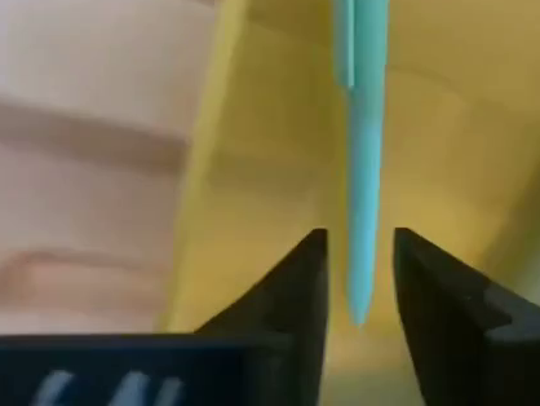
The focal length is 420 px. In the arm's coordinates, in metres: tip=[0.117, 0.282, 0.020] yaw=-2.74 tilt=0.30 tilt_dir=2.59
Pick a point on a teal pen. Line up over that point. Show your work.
Teal pen: at (359, 135)
Going straight down, the gripper lands at: (344, 186)
Error right in the picture ≈ 0.004 m
Error up in the picture ≈ 0.018 m
Picture right, in the arm's axes = (cos(yaw), sin(yaw)) = (cos(-2.74), sin(-2.74)) = (-0.920, -0.391)
Picture up, in the arm's axes = (-sin(yaw), cos(yaw)) = (0.391, -0.920)
Move = error right × picture right + error up × picture up = 0.004 × (-0.920, -0.391) + 0.018 × (0.391, -0.920) = (0.003, -0.018) m
New position = tip + move = (0.117, 0.282) + (0.003, -0.018) = (0.120, 0.264) m
Distance to move = √(0.003² + (-0.018)²) = 0.018 m
Lined up before moving (within 0.02 m)? 0.018 < 0.02, so yes
